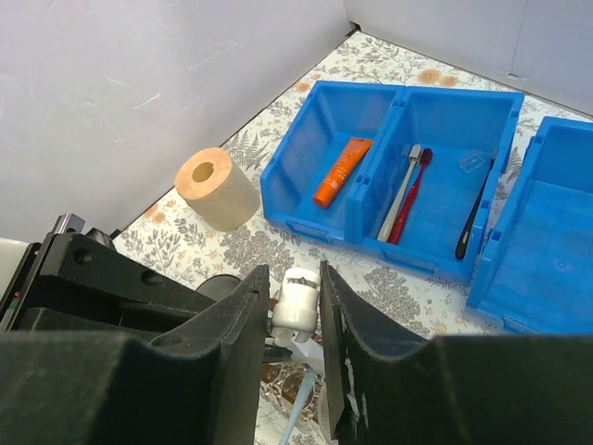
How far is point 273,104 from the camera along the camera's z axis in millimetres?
786

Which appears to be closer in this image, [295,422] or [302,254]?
[295,422]

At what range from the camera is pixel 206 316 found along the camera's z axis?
91 mm

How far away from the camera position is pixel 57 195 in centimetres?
69.2

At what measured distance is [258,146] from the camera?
73.7 cm

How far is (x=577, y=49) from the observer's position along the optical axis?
500 millimetres

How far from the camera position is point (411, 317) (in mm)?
475

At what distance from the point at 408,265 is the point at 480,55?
413 mm

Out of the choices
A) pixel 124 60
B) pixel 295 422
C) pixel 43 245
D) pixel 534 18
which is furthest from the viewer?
pixel 124 60

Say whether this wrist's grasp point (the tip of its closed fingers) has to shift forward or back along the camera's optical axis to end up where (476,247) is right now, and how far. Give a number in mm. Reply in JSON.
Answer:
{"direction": "forward", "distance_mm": 251}

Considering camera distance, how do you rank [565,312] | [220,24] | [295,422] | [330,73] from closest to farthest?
[295,422] < [565,312] < [220,24] < [330,73]

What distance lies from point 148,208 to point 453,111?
642mm

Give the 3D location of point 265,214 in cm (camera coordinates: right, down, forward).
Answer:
(-4.8, -1.8, 55.9)

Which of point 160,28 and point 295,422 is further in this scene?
point 160,28

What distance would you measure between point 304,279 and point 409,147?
0.501 metres

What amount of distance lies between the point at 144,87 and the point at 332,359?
2.330 feet

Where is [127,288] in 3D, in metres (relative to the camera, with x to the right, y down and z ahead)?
(-0.080, 0.030, 0.172)

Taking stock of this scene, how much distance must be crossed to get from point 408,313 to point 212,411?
0.456 metres

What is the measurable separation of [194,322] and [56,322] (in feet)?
0.319

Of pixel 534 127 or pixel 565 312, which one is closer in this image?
pixel 565 312

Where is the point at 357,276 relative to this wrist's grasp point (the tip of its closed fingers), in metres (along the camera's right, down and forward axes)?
(0.089, 0.054, 0.380)

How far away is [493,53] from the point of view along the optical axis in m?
0.603

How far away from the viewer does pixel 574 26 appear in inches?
19.00

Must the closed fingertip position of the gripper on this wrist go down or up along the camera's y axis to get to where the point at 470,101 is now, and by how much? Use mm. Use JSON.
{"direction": "up", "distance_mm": 187}

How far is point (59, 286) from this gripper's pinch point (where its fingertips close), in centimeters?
10.5

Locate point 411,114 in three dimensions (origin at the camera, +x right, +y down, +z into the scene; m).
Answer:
(0.172, -0.168, 0.543)

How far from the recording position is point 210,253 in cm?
64.2
